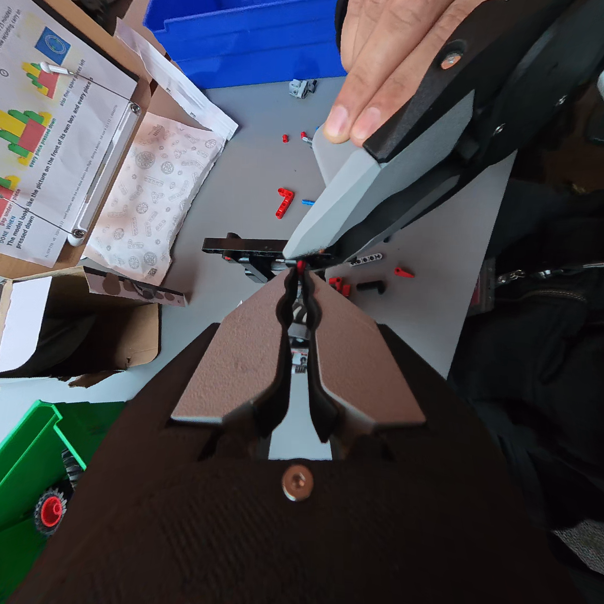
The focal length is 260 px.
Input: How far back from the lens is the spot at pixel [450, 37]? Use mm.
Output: 88 millimeters.
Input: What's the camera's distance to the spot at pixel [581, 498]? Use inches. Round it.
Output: 12 inches.
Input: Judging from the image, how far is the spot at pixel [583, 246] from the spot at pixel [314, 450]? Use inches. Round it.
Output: 14 inches.
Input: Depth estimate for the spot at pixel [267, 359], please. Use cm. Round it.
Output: 8 centimeters.
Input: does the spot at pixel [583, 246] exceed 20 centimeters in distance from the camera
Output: Yes.
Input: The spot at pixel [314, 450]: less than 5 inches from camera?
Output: No.
